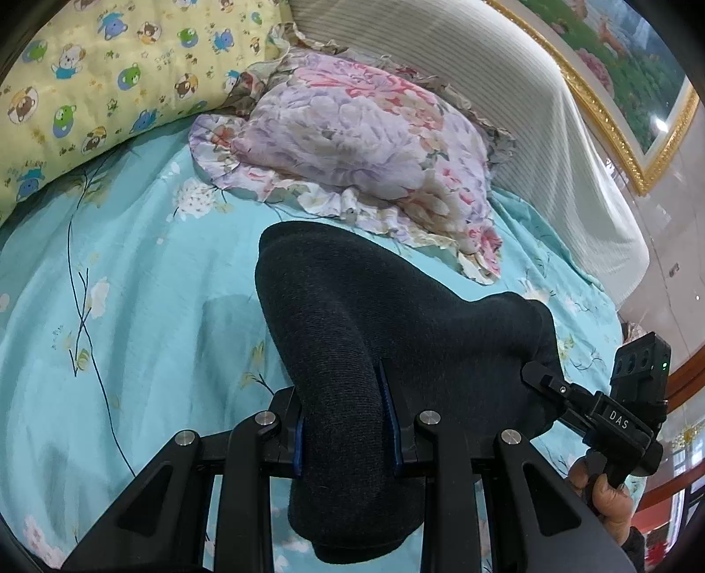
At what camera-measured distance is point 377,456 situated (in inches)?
3.30

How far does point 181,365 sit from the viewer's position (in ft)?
0.50

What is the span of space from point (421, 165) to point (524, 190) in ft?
1.02

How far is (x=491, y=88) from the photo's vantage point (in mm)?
306

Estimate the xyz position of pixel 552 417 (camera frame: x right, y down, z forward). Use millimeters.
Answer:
(159, 93, 150)

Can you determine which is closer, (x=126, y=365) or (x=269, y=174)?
(x=126, y=365)

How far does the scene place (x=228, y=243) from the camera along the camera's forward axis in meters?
0.22

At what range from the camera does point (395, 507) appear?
0.08 meters

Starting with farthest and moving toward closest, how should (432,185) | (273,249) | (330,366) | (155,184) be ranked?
1. (432,185)
2. (155,184)
3. (273,249)
4. (330,366)

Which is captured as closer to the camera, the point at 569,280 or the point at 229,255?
the point at 229,255

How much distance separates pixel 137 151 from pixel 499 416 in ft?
1.31

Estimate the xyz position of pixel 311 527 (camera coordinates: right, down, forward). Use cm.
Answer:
(-1.2, 8.1, 7.0)

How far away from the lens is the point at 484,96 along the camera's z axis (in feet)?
1.05

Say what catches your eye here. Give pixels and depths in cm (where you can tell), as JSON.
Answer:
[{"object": "turquoise floral bedsheet", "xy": [132, 309], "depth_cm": 14.9}, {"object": "pants", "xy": [396, 334], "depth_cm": 12.7}, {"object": "pink floral pillow", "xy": [366, 145], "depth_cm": 28.3}, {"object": "gold-framed painting", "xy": [625, 66]}, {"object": "yellow cartoon pillow", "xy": [88, 79]}, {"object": "striped headboard", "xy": [528, 110], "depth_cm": 31.6}]

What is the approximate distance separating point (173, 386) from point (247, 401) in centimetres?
5.1

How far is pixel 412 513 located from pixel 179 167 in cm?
30.9

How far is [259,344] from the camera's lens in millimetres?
189

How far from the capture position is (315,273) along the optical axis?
0.12 meters
